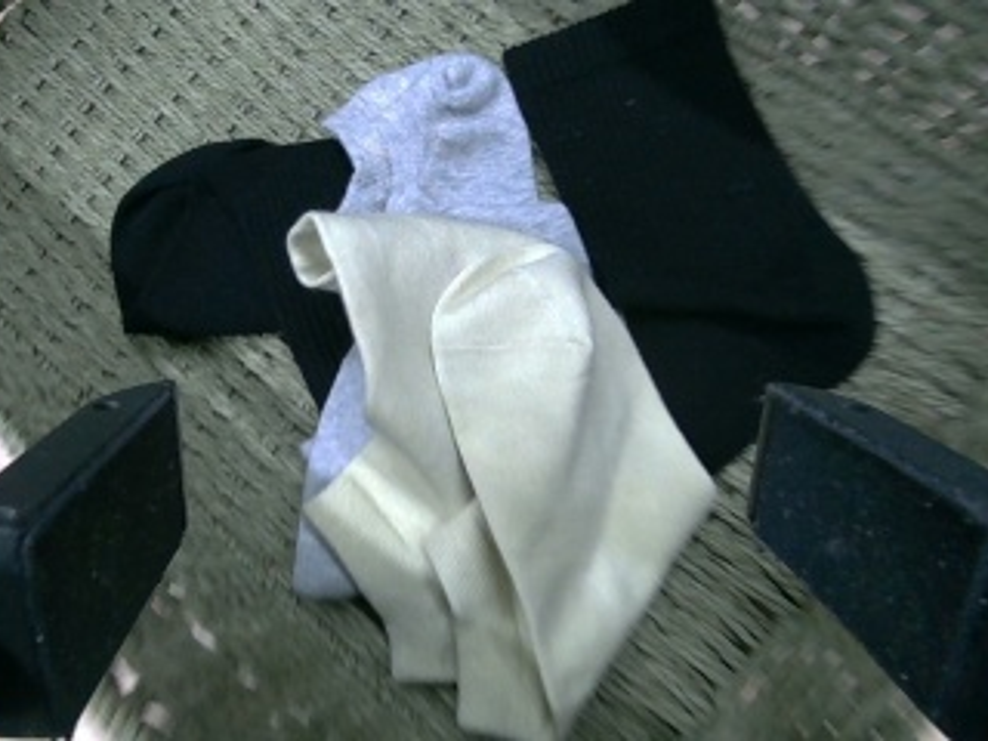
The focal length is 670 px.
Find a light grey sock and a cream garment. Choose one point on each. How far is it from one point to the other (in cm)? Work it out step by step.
Light grey sock: at (430, 131), depth ≈ 22.5 cm
Cream garment: at (507, 517), depth ≈ 17.3 cm
Difference in the image plane ≈ 11.9 cm
Depth difference = 22.5 - 17.3 = 5.2 cm
Total distance = sqrt(difference in the image plane^2 + depth difference^2) = sqrt(11.9^2 + 5.2^2) = 13.0 cm
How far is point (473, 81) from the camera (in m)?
0.228
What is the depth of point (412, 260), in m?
0.191
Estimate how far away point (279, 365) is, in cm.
23.9
